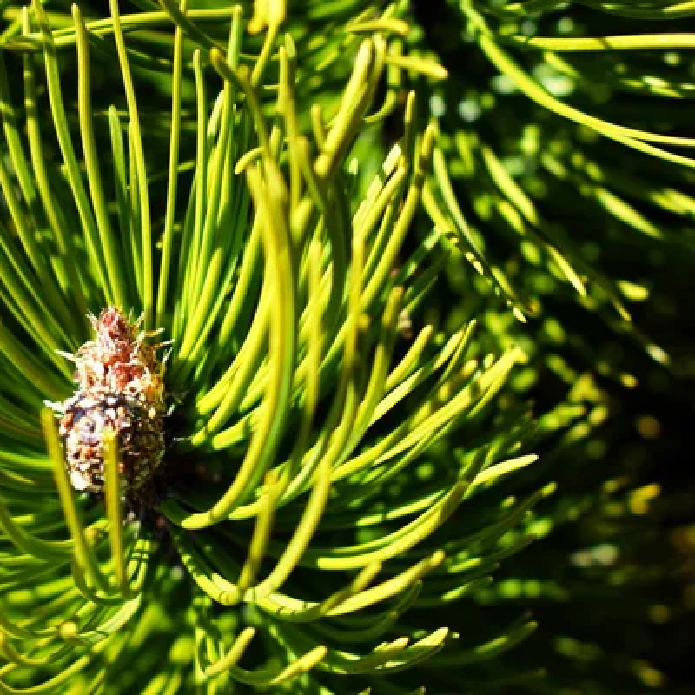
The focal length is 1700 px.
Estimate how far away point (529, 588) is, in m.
0.20
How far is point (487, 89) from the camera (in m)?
0.20
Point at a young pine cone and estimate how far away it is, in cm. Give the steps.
Pixel: (115, 407)
Edge pixels: (101, 490), (119, 310)
Size in the image = sqrt((119 - 101)**2 + (490 - 310)**2) = 181 px
True size ~ 1.8 cm
Distance = focal length * true size / size in the image = 1700 * 1.8 / 181 = 16.9 cm
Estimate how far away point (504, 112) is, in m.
0.20
